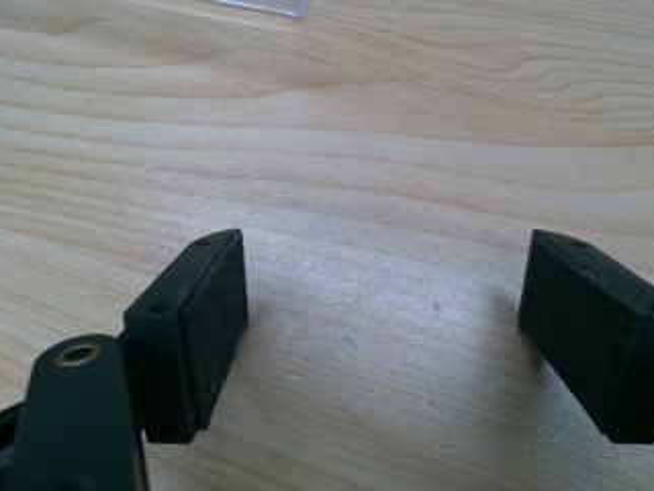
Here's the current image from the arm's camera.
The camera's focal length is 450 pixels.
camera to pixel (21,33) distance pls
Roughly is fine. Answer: Measured from the camera, pixel (21,33) is 16 centimeters away.
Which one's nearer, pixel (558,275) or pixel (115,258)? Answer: Comparing how far pixel (558,275) and pixel (115,258) are from the camera, the nearer is pixel (558,275).
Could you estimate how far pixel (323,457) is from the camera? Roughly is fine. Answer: Pixel (323,457) has a depth from the camera of 10 centimeters.
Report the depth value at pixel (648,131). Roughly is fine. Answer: The range from the camera to pixel (648,131) is 14 centimeters.
